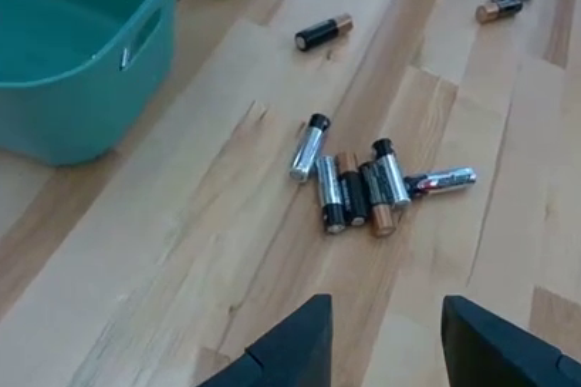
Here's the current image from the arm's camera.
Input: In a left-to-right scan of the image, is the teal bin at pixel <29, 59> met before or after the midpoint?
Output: before
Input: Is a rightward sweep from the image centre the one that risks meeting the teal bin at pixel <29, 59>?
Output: no
